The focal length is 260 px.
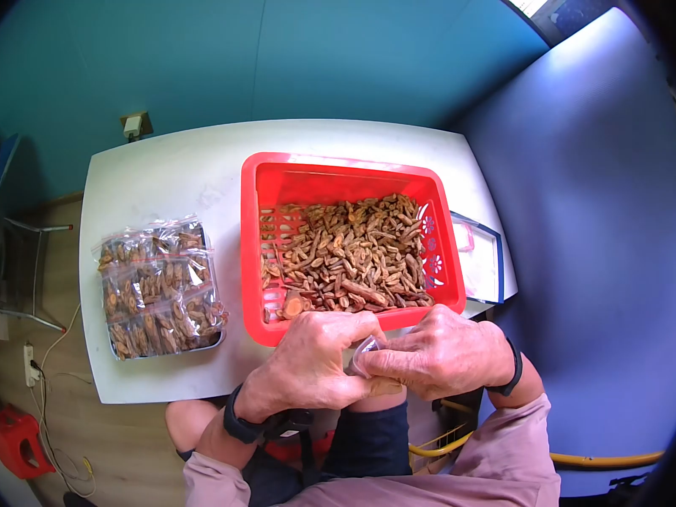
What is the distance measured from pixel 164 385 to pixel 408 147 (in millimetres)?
676

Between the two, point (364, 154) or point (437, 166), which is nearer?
point (364, 154)

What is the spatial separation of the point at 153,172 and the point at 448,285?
0.533 meters

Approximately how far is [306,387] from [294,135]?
441 mm

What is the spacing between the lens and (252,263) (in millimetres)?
260

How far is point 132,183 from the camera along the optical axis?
350mm

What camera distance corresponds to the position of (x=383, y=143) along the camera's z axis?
53.7 cm

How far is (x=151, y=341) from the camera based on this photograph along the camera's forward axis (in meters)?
0.250

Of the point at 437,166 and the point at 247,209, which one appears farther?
the point at 437,166

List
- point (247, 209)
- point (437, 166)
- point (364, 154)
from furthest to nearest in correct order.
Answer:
point (437, 166)
point (364, 154)
point (247, 209)

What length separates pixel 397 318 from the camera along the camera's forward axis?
0.297 metres

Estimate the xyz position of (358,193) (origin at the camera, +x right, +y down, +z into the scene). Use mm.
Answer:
(33, -95, 402)

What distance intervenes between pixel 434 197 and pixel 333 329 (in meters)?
0.280

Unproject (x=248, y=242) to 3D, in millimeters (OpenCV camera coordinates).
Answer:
(-95, -12, 266)

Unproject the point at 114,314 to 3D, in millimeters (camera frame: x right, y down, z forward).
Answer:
(-302, 83, 248)

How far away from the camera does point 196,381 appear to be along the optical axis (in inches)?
12.40

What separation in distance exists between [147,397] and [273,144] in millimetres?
499

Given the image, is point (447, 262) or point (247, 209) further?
point (447, 262)

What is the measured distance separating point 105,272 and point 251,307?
0.800 ft

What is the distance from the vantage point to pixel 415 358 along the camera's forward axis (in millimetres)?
176

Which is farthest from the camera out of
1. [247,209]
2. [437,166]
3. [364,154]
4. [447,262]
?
[437,166]

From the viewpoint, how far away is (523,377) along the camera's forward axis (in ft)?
0.708

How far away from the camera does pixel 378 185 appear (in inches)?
14.98
